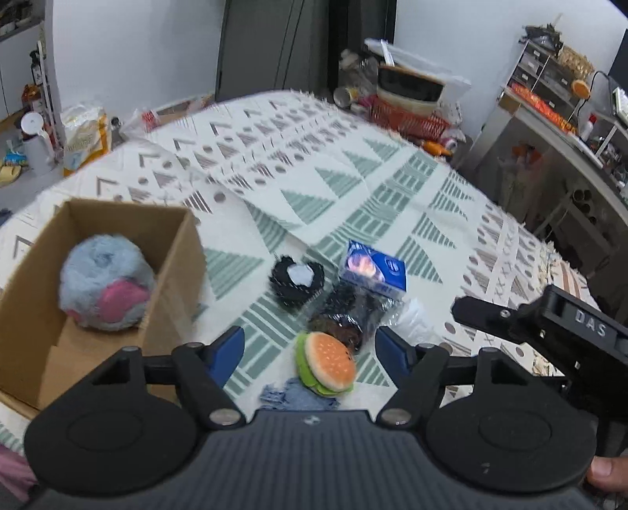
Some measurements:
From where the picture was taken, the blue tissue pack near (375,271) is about 0.292 m away.
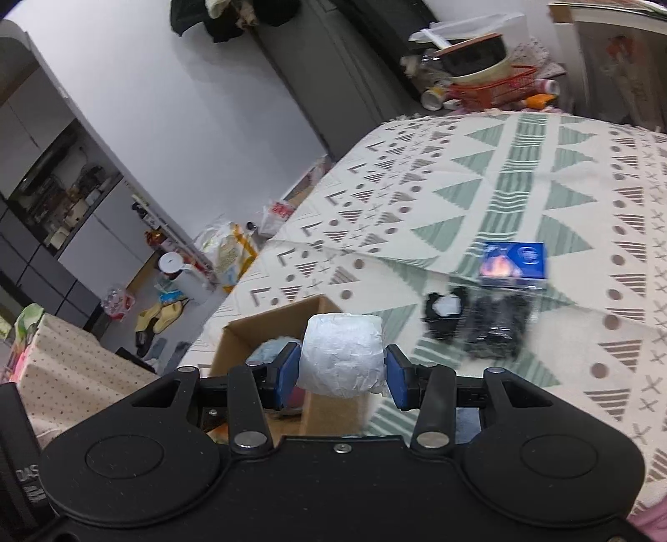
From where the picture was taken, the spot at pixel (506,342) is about 0.236 m away.
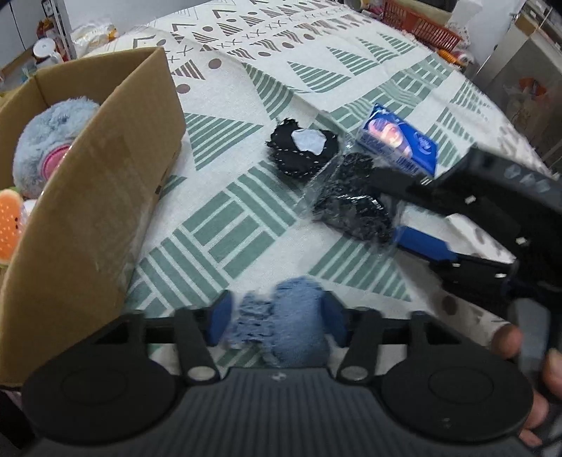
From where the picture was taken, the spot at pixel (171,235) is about 0.166 m away.
